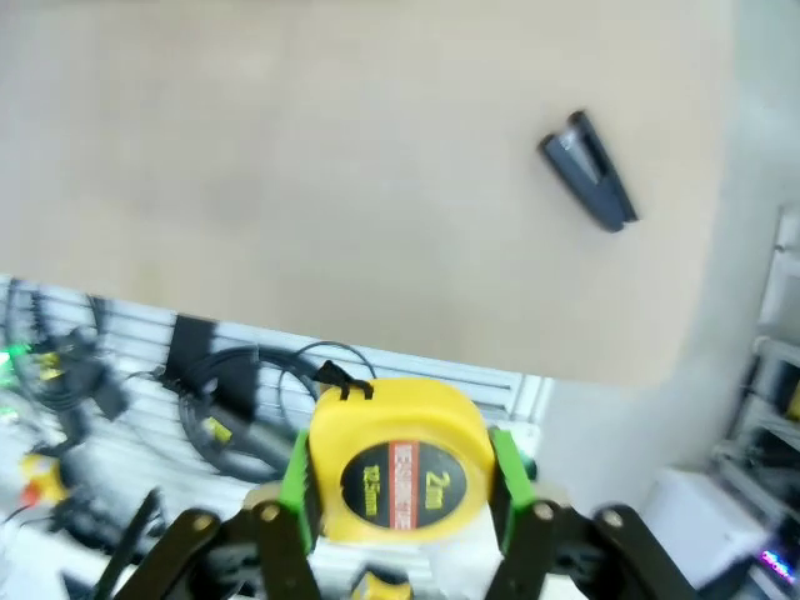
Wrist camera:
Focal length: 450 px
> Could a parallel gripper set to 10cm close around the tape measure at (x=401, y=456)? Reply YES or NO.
YES
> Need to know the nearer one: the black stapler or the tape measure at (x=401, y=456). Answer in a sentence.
Out of the black stapler and the tape measure at (x=401, y=456), closest to the camera is the tape measure.
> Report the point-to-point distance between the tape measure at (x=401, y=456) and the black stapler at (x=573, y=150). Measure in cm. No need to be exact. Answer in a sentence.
The tape measure at (x=401, y=456) and the black stapler at (x=573, y=150) sit about 36cm from each other.
